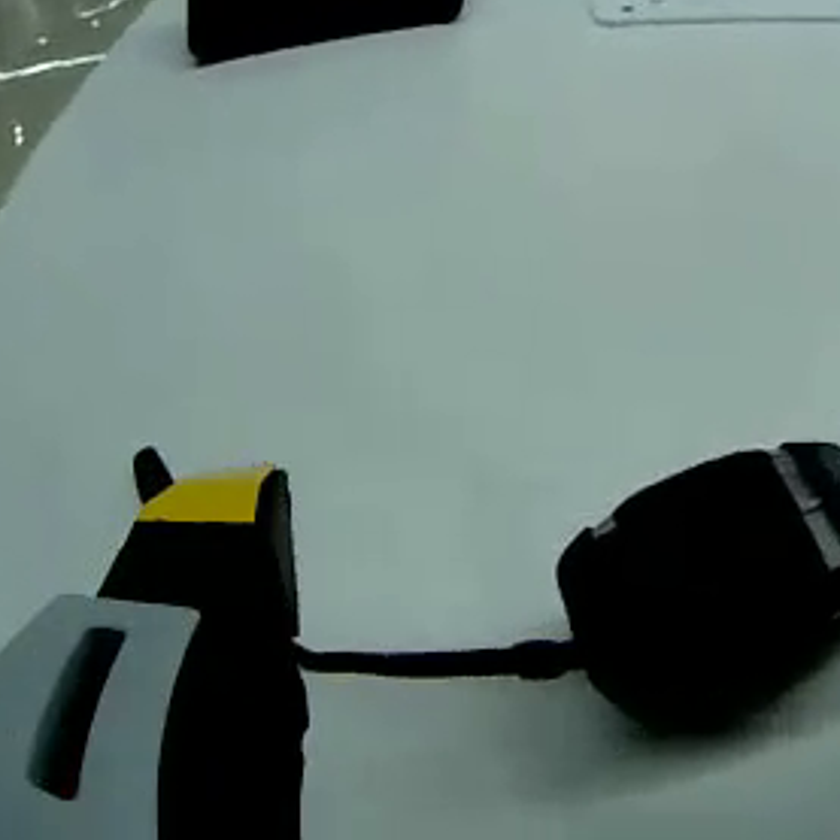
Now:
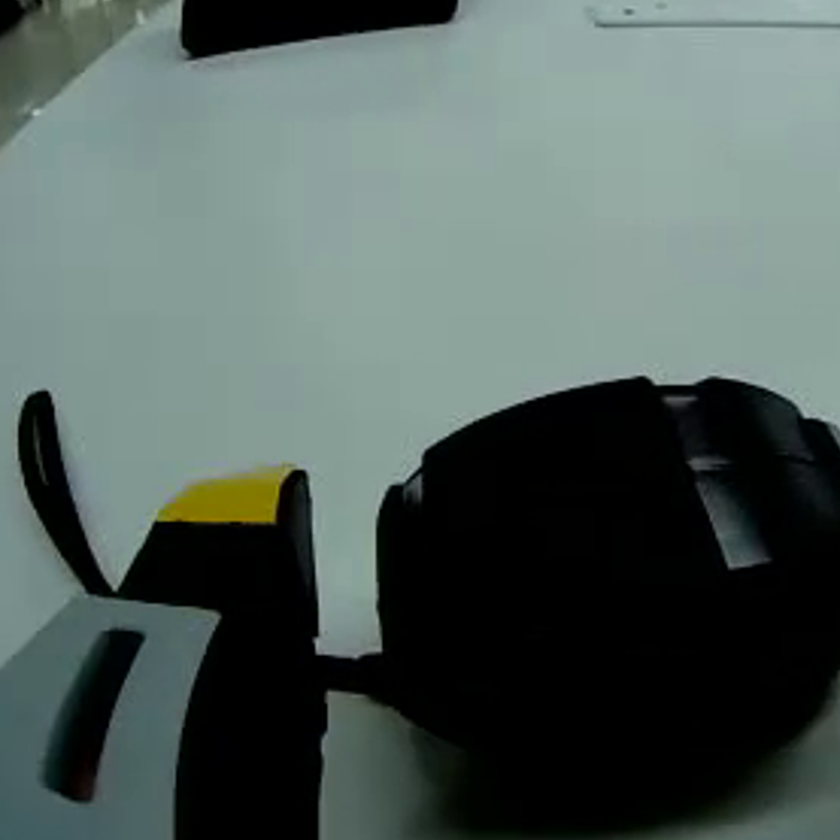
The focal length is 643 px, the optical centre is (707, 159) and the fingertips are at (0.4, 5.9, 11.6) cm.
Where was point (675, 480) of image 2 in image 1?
[790, 518]
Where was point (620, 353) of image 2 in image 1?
[646, 348]
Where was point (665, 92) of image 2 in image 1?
[673, 101]
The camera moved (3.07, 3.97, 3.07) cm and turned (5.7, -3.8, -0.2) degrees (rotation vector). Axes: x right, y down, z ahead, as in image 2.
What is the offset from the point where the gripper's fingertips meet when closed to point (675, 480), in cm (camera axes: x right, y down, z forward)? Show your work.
In image 1: (790, 518)
Lens distortion: too large to triangulate
Depth by eye ≈ 7.2 cm
Right of the camera ≈ -0.4 cm
Down from the camera ≈ 3.9 cm
From the fingertips = (right, down, depth) - fingertips = (-0.4, 3.9, 7.2) - (0.4, 5.9, 11.6) = (-0.8, -2.0, -4.4) cm
Would the fingertips close on that exact spot? no
